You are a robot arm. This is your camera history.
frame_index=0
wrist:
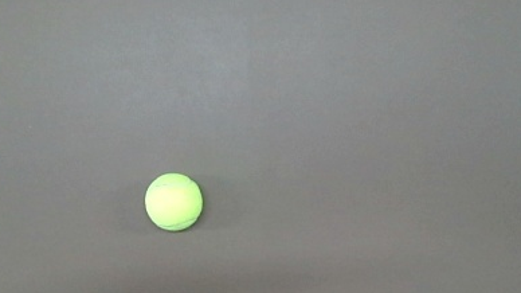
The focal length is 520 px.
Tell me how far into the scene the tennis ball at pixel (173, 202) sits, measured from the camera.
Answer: 59.1 cm
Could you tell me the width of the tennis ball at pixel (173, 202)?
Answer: 6.8 cm
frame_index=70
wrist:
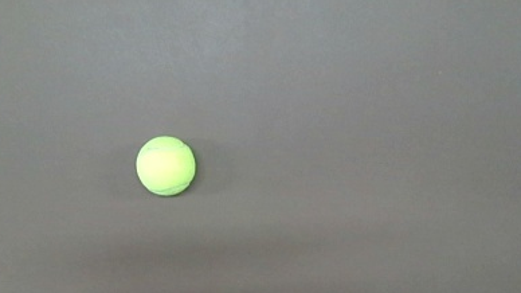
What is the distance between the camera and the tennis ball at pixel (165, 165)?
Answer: 57.3 cm
